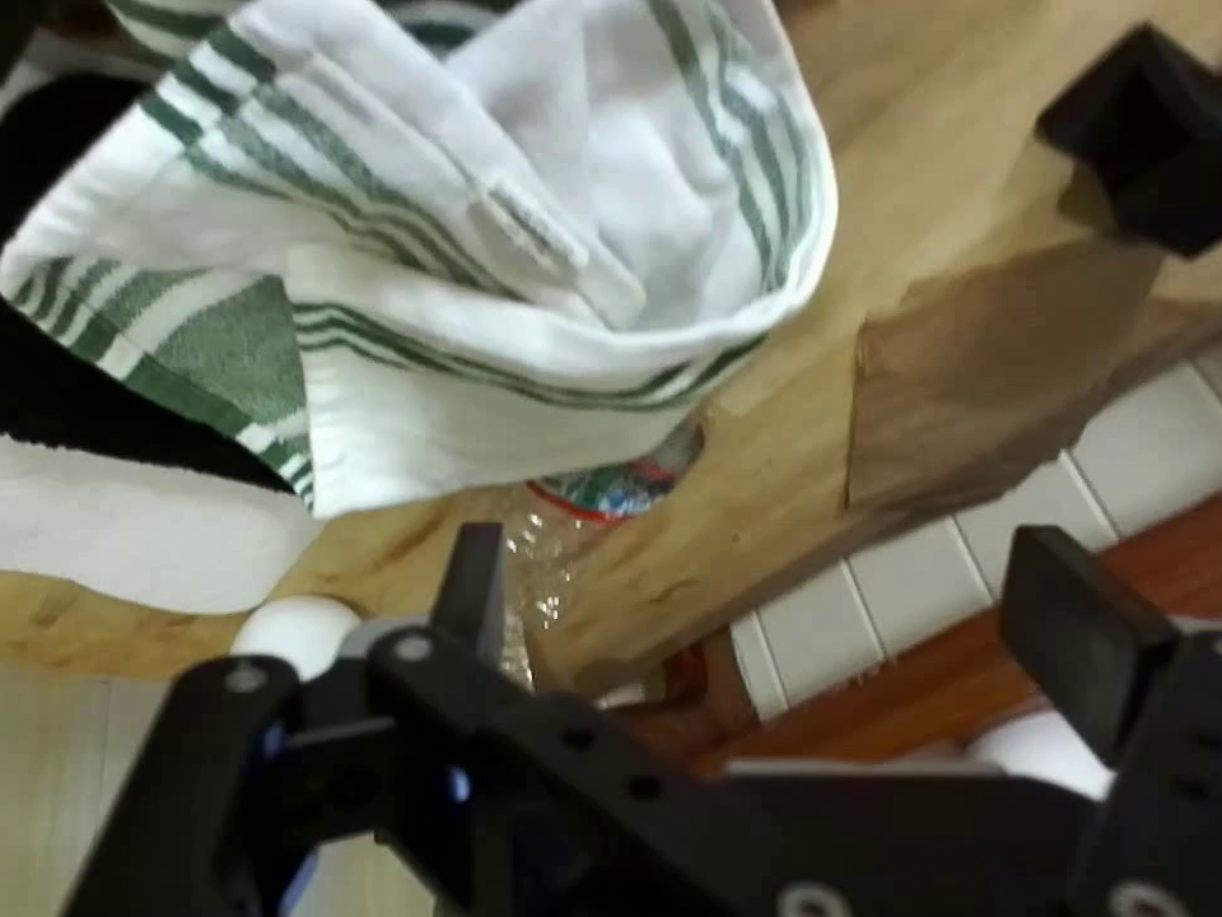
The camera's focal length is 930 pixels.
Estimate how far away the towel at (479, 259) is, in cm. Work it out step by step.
Real span ≈ 22.3 cm
Opposite edges: (0, 259), (825, 259)
Span in the image = 825 - 0 = 825 px
Distance from the camera = focal length · real span / span in the image = 930 · 22.3 / 825 = 25.1 cm
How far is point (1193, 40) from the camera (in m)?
0.332
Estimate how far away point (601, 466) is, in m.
0.382
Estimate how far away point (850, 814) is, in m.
0.090
